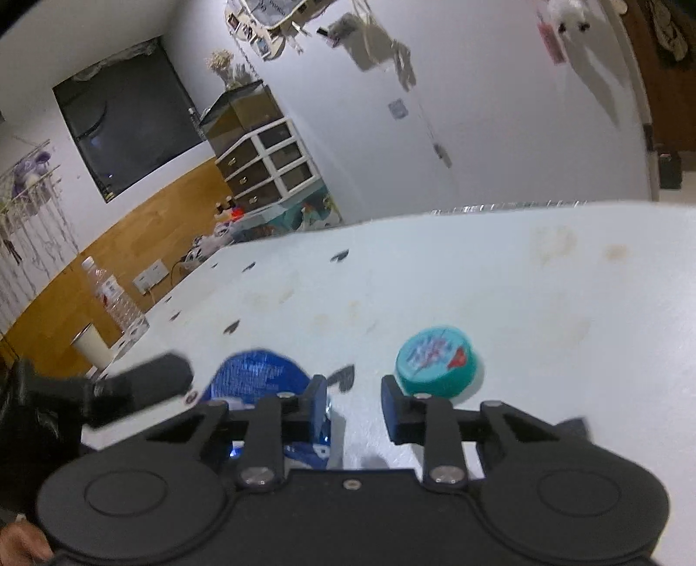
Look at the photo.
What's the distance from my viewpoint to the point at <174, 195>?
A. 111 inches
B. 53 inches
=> B
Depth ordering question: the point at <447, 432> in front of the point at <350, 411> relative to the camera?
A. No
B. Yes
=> B
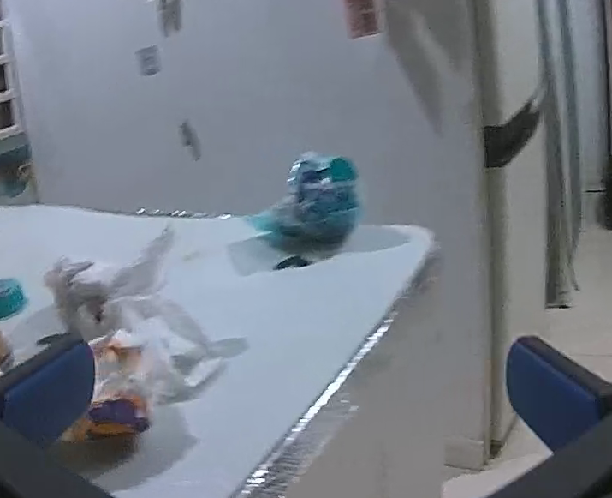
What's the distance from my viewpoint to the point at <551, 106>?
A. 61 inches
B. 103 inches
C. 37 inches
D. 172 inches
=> A
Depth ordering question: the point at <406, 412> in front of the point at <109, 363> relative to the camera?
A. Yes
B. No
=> B
